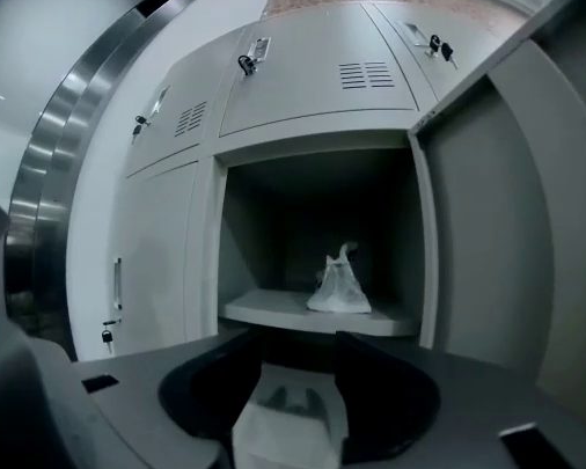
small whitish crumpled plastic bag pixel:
(x=339, y=286)
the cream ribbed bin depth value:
Not in this picture
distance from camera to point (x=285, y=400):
269 mm
